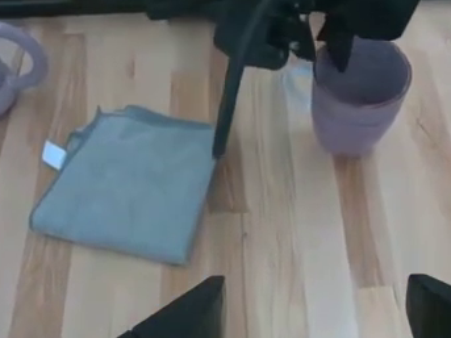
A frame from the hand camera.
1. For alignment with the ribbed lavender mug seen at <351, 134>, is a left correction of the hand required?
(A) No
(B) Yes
(A)
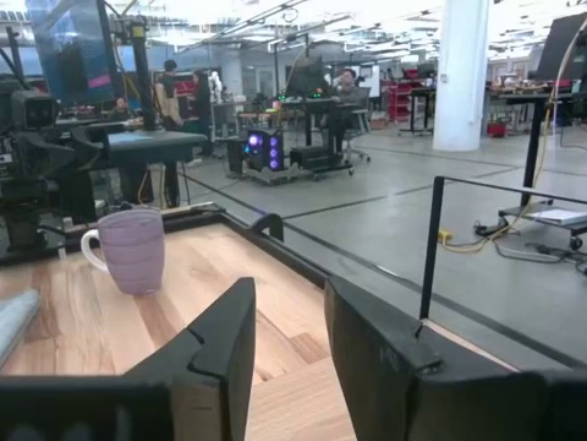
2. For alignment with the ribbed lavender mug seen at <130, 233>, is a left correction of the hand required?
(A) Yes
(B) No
(A)
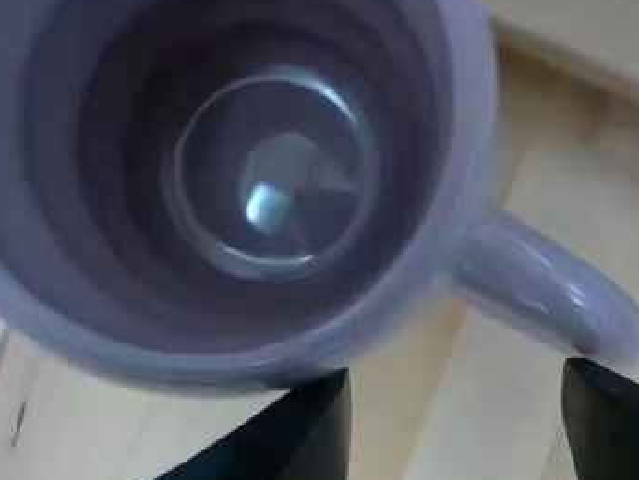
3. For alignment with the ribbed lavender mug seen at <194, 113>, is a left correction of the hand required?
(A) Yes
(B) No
(A)
